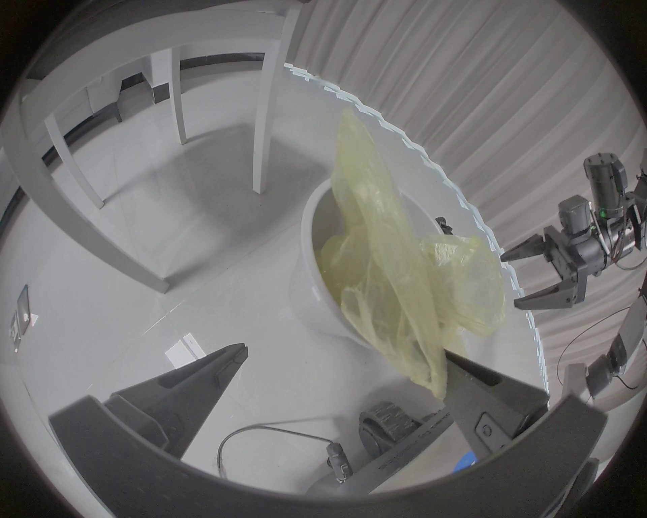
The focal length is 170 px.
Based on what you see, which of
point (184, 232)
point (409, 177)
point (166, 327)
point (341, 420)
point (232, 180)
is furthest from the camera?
point (409, 177)

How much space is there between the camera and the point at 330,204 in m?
0.220

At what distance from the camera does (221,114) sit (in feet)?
1.771

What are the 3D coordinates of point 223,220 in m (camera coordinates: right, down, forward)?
(-0.240, -0.095, 0.382)

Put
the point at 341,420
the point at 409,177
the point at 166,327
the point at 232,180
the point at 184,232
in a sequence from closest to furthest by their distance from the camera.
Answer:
the point at 166,327 < the point at 341,420 < the point at 184,232 < the point at 232,180 < the point at 409,177

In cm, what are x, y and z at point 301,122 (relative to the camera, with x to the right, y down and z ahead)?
(-9.8, -62.8, 66.9)

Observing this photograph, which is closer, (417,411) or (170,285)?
(170,285)

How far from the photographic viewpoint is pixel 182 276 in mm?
305

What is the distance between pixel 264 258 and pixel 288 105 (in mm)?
877

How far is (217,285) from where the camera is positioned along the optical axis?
326 mm

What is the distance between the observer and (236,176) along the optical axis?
0.443 meters

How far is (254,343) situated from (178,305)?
0.566 ft

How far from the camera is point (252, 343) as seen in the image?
1.013 feet

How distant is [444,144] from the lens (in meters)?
0.862

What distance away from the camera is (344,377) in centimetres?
33.7

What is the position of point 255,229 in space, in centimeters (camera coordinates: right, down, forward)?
(-16.3, -7.4, 40.2)

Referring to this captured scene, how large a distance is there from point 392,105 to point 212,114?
1146mm

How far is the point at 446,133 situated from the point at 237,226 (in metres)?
1.311

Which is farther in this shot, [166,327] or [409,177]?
[409,177]

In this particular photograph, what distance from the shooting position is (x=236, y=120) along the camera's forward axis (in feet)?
1.793

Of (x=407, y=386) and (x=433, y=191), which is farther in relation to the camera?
(x=433, y=191)

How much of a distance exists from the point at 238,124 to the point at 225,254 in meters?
0.564

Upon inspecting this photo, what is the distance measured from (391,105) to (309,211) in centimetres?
139.3
